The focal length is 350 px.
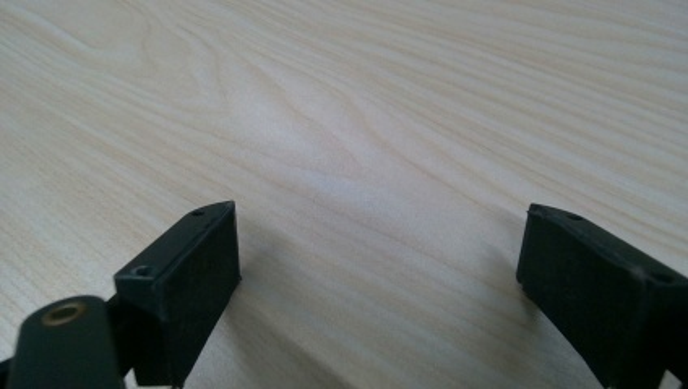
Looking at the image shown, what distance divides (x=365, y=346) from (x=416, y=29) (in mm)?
131

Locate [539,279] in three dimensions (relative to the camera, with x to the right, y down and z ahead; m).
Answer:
(0.045, 0.020, 0.081)

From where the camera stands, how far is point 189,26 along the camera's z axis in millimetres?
155

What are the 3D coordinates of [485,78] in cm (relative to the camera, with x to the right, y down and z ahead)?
(5.7, -4.6, 14.0)

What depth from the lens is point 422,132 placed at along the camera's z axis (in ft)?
0.42

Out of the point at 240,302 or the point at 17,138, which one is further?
the point at 17,138

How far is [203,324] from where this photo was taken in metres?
0.07

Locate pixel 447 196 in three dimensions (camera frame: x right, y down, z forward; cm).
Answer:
(3.3, 0.1, 11.4)

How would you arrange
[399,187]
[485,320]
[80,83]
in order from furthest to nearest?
[80,83] → [399,187] → [485,320]

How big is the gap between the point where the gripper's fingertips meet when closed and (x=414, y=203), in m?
0.01

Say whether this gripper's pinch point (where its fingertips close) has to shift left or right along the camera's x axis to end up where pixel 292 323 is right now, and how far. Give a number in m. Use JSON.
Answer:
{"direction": "left", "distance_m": 0.022}

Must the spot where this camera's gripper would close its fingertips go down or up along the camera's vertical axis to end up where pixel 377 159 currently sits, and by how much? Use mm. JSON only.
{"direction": "up", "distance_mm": 18}

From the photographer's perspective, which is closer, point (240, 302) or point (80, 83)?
point (240, 302)

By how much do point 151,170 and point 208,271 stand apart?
65 mm

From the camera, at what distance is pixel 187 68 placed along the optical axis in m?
0.14

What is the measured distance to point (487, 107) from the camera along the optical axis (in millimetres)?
132

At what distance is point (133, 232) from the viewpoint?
108mm

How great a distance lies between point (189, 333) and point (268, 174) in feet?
0.21

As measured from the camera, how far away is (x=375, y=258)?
0.10 meters

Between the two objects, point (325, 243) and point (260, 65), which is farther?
point (260, 65)

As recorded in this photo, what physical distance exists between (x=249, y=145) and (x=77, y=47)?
0.313 feet

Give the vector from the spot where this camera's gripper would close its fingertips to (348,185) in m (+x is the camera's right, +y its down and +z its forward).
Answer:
(-0.007, -0.009, 0.003)

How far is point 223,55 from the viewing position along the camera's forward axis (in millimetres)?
146

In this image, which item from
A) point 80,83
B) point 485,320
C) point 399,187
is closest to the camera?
point 485,320

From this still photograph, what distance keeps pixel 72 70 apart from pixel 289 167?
104 millimetres

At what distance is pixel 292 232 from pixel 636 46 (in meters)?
0.16

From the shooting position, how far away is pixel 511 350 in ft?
0.30
